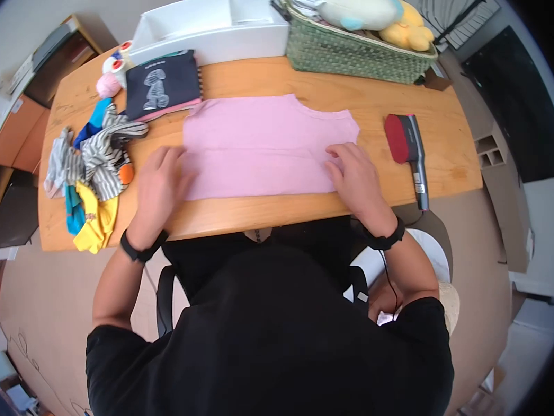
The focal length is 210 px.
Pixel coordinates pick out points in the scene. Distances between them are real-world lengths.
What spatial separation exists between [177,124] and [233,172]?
0.598ft

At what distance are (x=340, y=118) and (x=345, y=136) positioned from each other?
0.146 feet

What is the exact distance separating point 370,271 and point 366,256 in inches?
2.76

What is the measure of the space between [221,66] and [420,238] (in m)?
1.106

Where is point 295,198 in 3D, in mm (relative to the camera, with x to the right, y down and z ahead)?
(38, -20, 436)

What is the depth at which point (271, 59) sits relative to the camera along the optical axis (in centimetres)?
44.3

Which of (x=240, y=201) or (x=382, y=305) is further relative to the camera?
(x=382, y=305)

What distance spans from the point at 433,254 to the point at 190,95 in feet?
4.038

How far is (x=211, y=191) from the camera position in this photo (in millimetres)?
408

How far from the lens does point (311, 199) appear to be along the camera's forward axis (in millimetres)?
444

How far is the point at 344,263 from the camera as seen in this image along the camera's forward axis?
56.2 cm

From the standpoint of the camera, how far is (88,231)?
0.346 meters

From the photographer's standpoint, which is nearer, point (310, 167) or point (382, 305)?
point (310, 167)

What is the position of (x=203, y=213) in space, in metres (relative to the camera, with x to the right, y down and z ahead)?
(-0.147, 0.011, 0.412)

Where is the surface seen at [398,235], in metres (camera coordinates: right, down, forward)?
(0.221, 0.049, 0.339)

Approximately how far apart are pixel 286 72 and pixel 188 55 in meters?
0.237

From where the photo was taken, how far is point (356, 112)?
0.466 meters

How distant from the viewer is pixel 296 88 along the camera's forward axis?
1.492 feet

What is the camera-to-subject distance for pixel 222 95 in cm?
43.6

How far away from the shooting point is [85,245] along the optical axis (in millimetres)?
341
